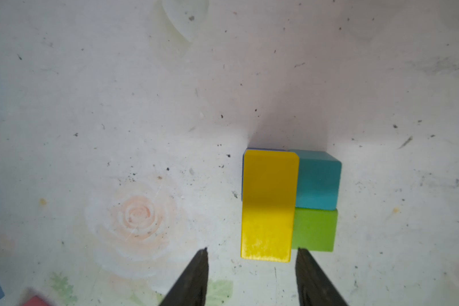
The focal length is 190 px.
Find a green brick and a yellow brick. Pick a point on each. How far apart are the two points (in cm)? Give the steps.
Green brick: at (313, 230), depth: about 12.5 cm
Yellow brick: at (267, 206), depth: about 10.8 cm
Offset in the image plane: about 3.7 cm
Depth offset = 12.5 - 10.8 = 1.7 cm
Straight-line distance = sqrt(offset in the image plane^2 + depth offset^2) = sqrt(3.7^2 + 1.7^2) = 4.1 cm
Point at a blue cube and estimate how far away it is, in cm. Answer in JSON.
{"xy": [317, 180], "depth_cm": 11.9}
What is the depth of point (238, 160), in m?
0.152
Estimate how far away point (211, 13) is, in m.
0.134
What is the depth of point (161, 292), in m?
0.179
